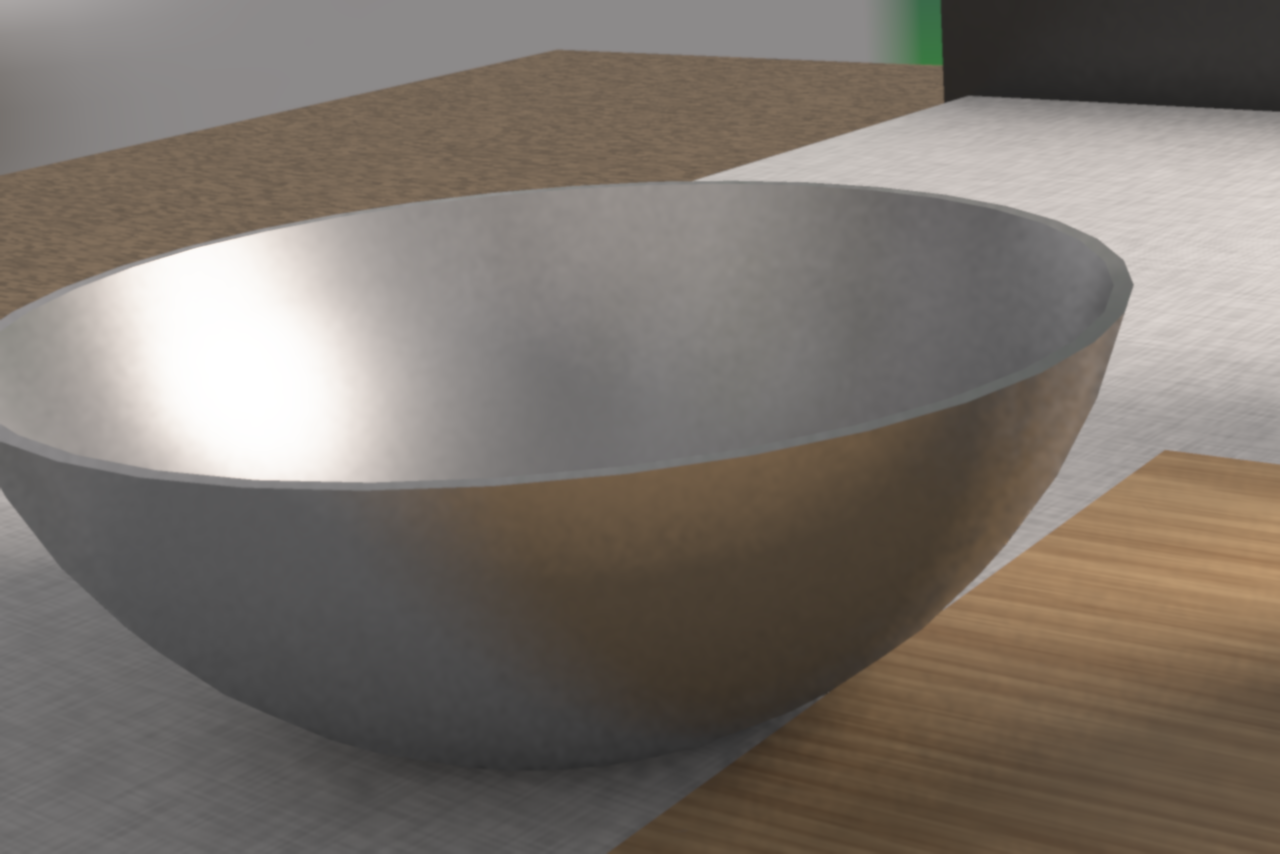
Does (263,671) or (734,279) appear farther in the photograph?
(734,279)

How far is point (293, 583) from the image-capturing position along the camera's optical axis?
11.24 inches

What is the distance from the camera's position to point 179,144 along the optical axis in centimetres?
531.9

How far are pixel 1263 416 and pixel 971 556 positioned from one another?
0.18 m

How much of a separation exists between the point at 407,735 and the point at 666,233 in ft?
0.51

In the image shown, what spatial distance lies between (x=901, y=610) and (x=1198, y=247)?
0.34 m

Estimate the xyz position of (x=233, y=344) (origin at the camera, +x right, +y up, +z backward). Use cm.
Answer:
(-7.6, 1.5, -41.8)

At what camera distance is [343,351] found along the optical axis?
0.43 metres

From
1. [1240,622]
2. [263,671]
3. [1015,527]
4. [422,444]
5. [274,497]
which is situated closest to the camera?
[274,497]

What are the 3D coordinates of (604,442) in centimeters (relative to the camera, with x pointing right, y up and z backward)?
(-0.7, -0.3, -43.3)

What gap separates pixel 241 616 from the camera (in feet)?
0.97

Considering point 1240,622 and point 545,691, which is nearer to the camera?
point 545,691

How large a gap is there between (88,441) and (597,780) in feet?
0.36

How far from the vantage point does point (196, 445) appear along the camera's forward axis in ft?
1.32

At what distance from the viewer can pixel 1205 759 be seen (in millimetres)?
326

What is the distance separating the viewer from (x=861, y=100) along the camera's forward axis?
17.024ft

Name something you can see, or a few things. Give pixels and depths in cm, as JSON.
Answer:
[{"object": "bowl", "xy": [554, 382], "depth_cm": 43.9}]

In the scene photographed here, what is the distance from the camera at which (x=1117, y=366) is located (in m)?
0.52
